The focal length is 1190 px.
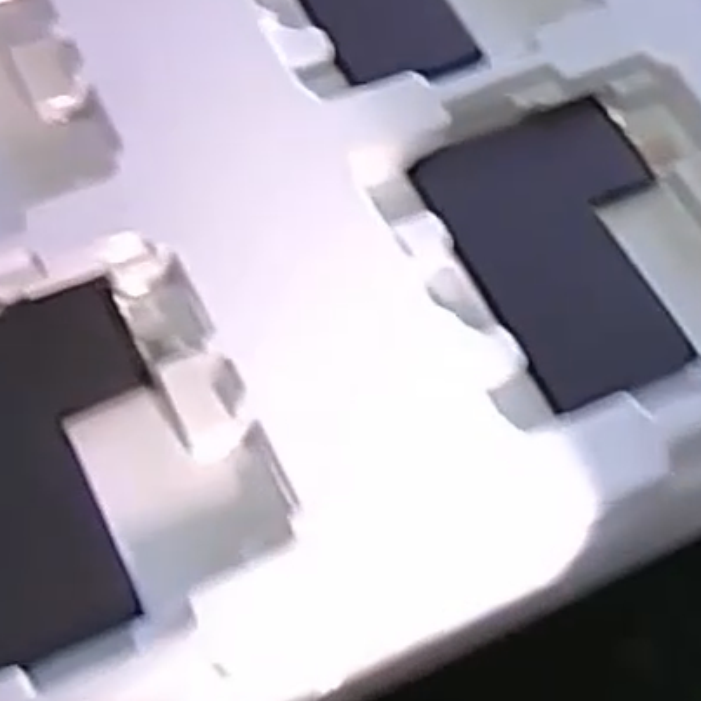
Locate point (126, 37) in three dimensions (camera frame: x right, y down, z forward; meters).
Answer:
(-0.057, -0.080, 0.299)

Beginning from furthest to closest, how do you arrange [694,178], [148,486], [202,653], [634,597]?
[634,597] > [694,178] > [148,486] > [202,653]

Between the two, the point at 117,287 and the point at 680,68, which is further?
the point at 680,68

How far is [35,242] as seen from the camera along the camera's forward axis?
271 mm

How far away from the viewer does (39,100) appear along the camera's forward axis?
0.976ft

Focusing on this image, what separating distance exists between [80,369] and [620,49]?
0.534ft

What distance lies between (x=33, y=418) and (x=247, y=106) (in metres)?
0.093

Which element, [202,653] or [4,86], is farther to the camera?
[4,86]

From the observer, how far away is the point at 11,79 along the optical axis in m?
0.302

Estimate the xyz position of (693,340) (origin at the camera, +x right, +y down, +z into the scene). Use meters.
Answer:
(0.079, -0.003, 0.280)

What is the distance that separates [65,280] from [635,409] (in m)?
0.131

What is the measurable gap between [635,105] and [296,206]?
99 millimetres

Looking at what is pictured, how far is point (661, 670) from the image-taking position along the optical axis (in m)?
0.323

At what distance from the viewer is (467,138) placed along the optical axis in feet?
0.991

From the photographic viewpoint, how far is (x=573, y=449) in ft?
0.845

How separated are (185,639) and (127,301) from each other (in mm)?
82

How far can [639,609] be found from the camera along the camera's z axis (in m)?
0.333

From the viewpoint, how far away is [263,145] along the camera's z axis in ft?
0.943

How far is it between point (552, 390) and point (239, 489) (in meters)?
0.074

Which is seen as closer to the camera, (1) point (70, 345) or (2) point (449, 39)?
(1) point (70, 345)

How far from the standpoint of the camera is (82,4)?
0.304 metres

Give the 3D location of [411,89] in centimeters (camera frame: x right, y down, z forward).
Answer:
(1.5, -6.6, 30.0)

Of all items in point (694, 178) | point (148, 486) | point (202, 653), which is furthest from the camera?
point (694, 178)
